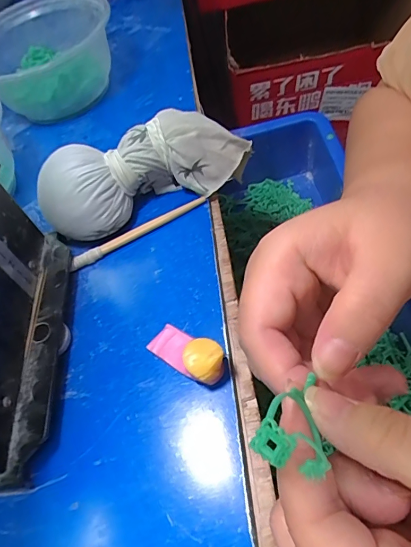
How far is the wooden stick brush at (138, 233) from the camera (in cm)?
28.2
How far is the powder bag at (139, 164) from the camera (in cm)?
28.6
